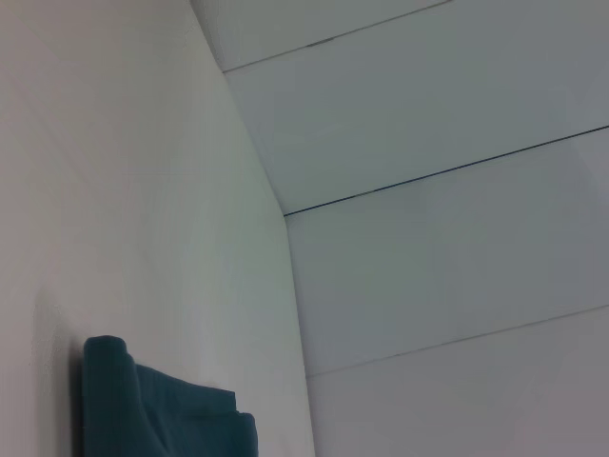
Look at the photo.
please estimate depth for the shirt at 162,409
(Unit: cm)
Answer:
39.3 centimeters
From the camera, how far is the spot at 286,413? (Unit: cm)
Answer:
79.2 centimeters
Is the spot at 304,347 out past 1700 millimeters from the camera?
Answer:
No
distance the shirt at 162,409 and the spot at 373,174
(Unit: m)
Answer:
0.871 meters
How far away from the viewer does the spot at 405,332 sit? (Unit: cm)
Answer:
102.9 centimeters
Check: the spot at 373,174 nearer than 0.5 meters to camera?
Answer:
No
